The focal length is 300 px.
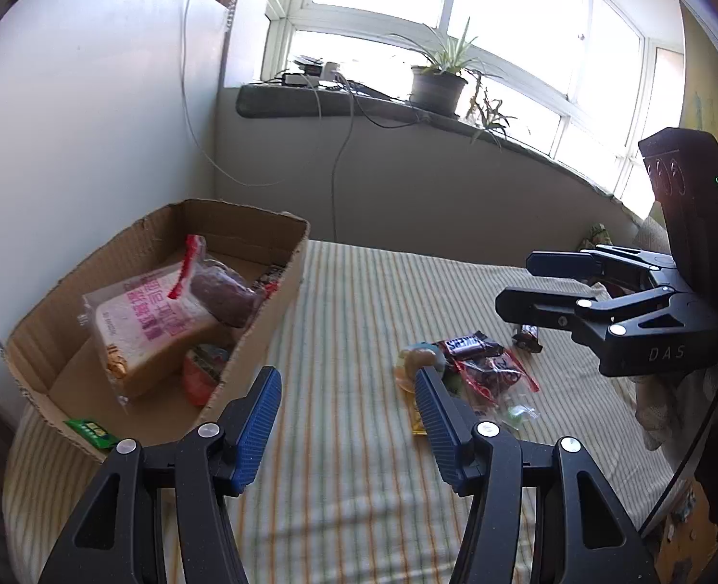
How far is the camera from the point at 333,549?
0.117 m

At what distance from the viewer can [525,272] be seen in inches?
16.89

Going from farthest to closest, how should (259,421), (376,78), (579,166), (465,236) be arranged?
(579,166) → (376,78) → (465,236) → (259,421)

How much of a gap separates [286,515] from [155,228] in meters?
0.289

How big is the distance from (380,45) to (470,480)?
150.9cm

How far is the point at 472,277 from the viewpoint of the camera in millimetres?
383

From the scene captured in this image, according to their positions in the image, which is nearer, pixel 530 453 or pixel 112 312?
pixel 530 453

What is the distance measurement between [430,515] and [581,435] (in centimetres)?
18.1

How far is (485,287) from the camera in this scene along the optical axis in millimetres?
370

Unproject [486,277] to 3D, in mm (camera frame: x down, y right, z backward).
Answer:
(-21, 180, -392)

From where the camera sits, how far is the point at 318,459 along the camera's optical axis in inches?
6.42

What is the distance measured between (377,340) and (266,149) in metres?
0.539

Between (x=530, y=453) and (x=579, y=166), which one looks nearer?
(x=530, y=453)

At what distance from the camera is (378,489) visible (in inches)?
6.00

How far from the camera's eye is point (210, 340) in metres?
0.188

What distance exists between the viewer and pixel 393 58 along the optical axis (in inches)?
41.51

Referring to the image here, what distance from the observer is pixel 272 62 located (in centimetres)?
95.7

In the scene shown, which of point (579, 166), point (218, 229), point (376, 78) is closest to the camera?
point (218, 229)

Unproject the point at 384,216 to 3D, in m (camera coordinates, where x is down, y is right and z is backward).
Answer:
(-0.186, 0.063, -0.717)

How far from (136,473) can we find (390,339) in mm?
232

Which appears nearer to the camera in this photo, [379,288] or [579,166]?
[379,288]

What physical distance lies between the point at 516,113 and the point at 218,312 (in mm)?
1745

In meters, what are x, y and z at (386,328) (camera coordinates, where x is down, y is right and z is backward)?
(0.034, 0.026, -0.275)
